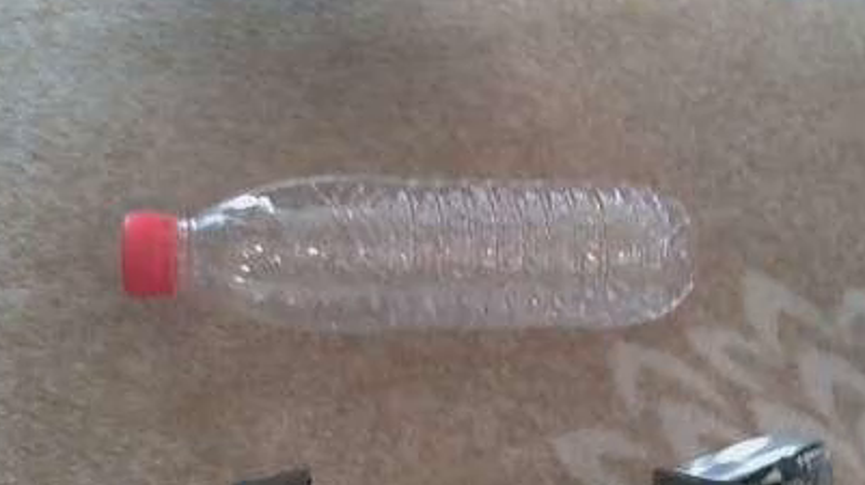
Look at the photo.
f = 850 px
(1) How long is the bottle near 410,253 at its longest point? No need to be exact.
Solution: 0.22 metres
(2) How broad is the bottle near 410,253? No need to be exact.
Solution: 0.06 metres
